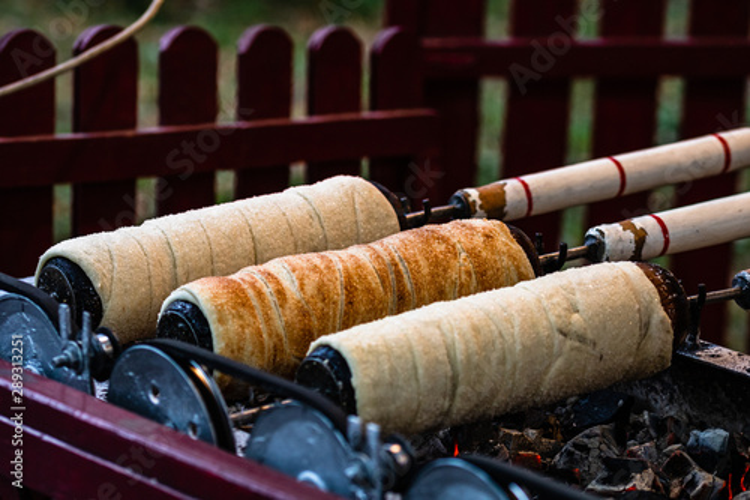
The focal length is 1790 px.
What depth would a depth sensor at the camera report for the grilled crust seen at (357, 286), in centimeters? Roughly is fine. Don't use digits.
one hundred thirteen centimetres
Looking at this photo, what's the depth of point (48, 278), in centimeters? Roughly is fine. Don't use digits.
one hundred sixteen centimetres
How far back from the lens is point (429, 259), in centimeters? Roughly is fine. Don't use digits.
one hundred sixteen centimetres
